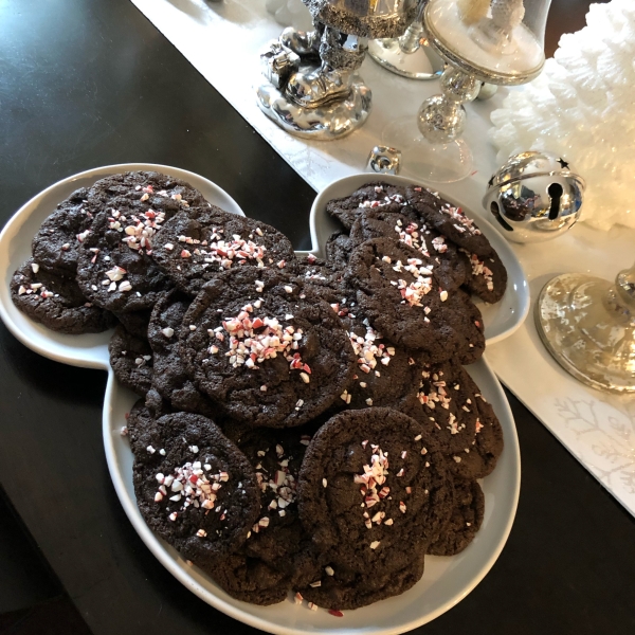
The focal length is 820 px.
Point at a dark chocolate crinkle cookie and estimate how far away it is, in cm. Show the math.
Location: (265, 347)
Opposite edges: (193, 303), (339, 394)
Size in the image = sqrt((339 - 193)^2 + (394 - 303)^2) = 172 px
Actual size: about 8.7 cm
Depth = focal length * actual size / size in the image = 820 * 8.7 / 172 = 41.5 cm
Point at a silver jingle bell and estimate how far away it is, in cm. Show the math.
Location: (534, 197)
Opposite edges: (485, 207), (585, 184)
Size in the image = sqrt((585 - 485)^2 + (207 - 184)^2) = 103 px
Actual size: about 6.6 cm
Depth = focal length * actual size / size in the image = 820 * 6.6 / 103 = 52.5 cm
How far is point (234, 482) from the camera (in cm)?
39.5
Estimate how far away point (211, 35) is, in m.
0.616
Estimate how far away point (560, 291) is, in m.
0.543
